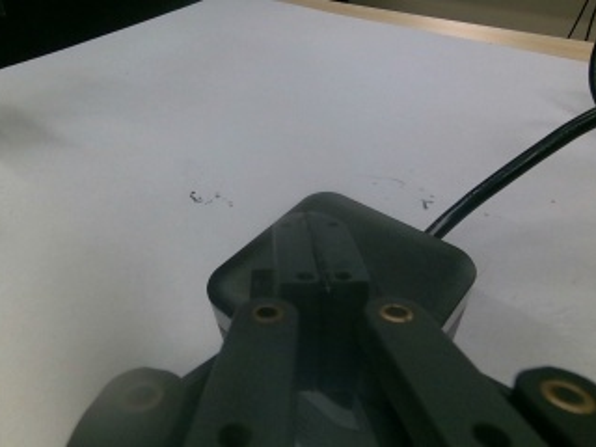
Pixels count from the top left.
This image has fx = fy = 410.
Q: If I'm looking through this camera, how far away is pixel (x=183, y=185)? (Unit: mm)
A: 246 millimeters
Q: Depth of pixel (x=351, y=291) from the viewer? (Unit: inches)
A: 3.1 inches
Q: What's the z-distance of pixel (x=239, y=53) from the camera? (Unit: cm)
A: 39.8 centimeters
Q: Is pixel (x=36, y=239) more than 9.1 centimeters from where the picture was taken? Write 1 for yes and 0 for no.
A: 1
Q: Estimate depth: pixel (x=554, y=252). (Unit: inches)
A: 7.5 inches
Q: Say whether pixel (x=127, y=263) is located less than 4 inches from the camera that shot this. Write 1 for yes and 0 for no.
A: 0
